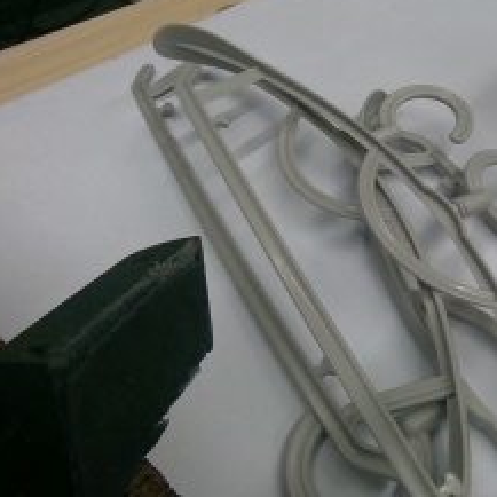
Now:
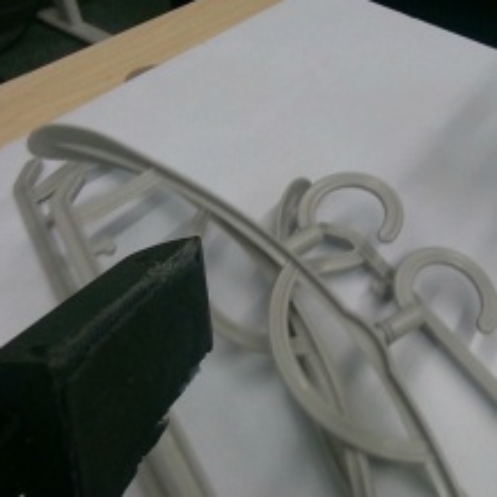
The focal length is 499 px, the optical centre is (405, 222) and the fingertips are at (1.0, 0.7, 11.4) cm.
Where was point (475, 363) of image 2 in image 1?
out of view
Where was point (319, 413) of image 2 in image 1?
[407, 258]
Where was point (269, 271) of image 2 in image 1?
[355, 158]
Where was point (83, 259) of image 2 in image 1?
[206, 130]
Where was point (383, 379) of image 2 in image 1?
[458, 243]
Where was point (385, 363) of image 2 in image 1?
[459, 230]
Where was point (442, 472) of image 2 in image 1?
out of view
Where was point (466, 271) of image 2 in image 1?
out of view
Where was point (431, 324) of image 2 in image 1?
[495, 215]
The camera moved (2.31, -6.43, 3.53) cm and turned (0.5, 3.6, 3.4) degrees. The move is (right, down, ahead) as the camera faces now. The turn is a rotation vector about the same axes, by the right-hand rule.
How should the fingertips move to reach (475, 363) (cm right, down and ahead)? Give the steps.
In image 1: out of view, so can't triangulate
Depth ≈ 28.2 cm
Right of the camera = (x − centre x) × depth / focal length = (475 − 405) × 28.2 / 499 = 4.0 cm
Down from the camera = (y − centre y) × depth / focal length = (363 − 222) × 28.2 / 499 = 8.0 cm
From the fingertips = (right, down, depth) − fingertips = (4.0, 8.0, 28.2) − (1.0, 0.7, 11.4) = (3.0, 7.3, 16.8) cm
Is that point where the fingertips would close? no
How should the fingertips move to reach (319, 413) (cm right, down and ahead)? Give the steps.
In image 1: (407, 258)
Lens distortion: small
With the camera's turn undone = (407, 258) rotated by (-0.5, -3.6, -3.4) degrees = (378, 263)
Parallax in y = 263 − 413 = -150 px
Pixels from centre = 263 − 222 = 41 px
Depth = (focal length × move down − pixels from centre × move ahead) / parallax = (499 × (-6.43) − 41 × 3.53) / (-150) = (-3208.57 − 144.73) / (-150) = -3353.3 / (-150) = 22.4 cm
Right of the camera = (x − centre x) × depth / focal length = (319 − 405) × 22.4 / 499 = -3.9 cm
Down from the camera = (y − centre y) × depth / focal length = (413 − 222) × 22.4 / 499 = 8.6 cm
From the fingertips = (right, down, depth) − fingertips = (-3.9, 8.6, 22.4) − (1.0, 0.7, 11.4) = (-4.9, 7.9, 11.0) cm
Is that point where the fingertips would close? no
